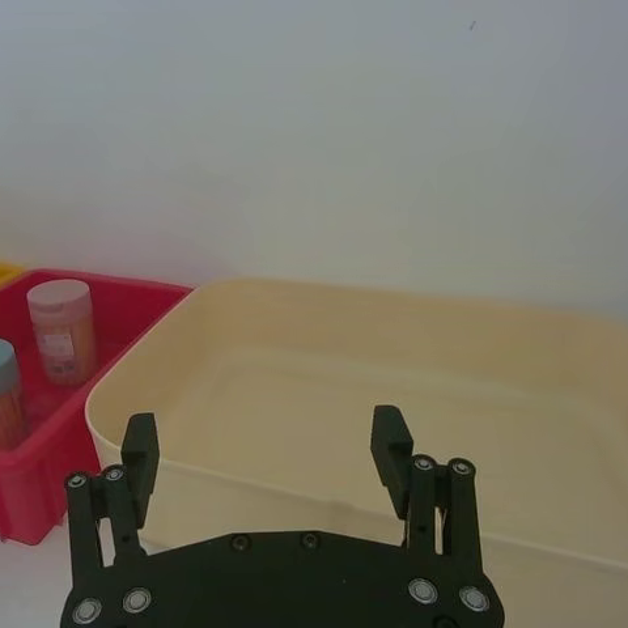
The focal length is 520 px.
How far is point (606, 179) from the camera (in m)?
0.35
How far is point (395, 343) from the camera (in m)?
0.45
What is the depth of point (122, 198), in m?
0.48
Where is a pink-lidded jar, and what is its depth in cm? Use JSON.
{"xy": [60, 304], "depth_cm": 40.9}
